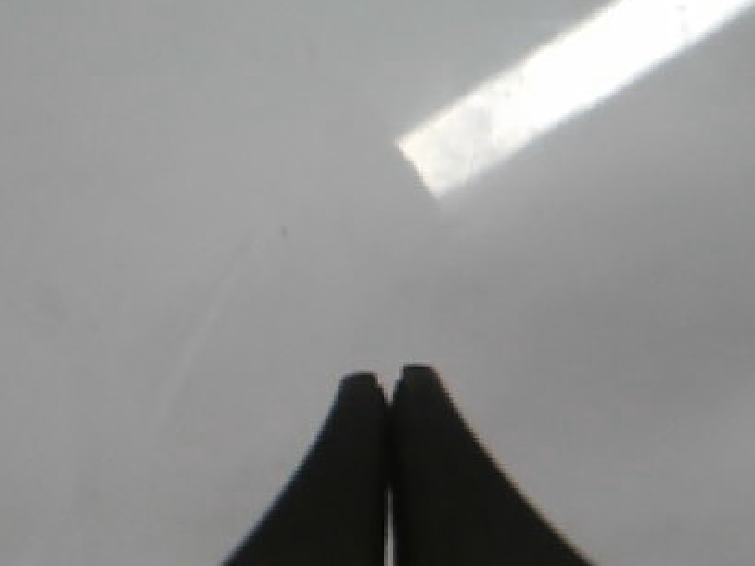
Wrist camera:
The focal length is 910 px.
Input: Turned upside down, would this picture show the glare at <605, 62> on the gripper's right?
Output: no
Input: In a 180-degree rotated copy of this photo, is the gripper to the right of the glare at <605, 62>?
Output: yes
